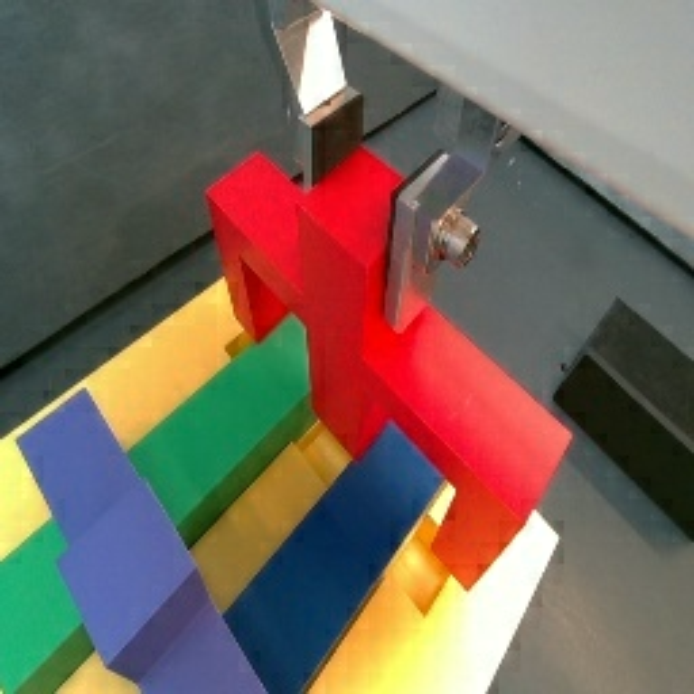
**Question:** Determine whether point (576,595) or point (77,557) is closer to the camera.
**Answer:** point (77,557)

**Question:** what is distance of point (397,115) to the camera
**Answer:** 50.0 centimetres

**Question:** Tell me: point (207,261) or point (258,272), which is nearer the camera?
**Answer:** point (258,272)

**Question:** Is point (535,668) further away from the camera than point (586,131)?
**Answer:** yes

**Question:** distance from point (397,115) to point (576,595)?
**Answer:** 40.8 centimetres

